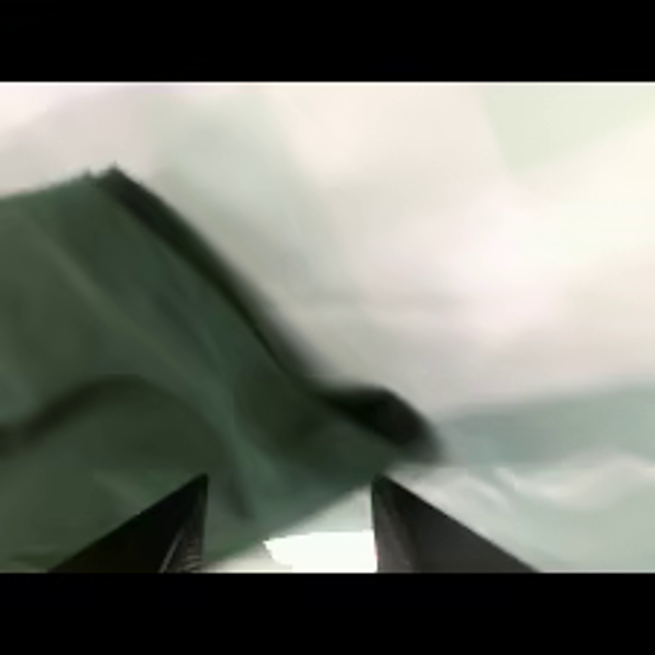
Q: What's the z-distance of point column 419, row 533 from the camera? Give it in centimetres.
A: 15.4 centimetres
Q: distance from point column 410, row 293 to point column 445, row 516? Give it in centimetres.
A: 5.6 centimetres
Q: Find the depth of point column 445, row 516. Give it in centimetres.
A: 16.2 centimetres
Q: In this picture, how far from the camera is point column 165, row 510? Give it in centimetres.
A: 16.4 centimetres
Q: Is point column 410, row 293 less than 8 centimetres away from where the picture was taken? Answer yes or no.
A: no
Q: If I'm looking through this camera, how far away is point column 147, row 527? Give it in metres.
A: 0.152 metres
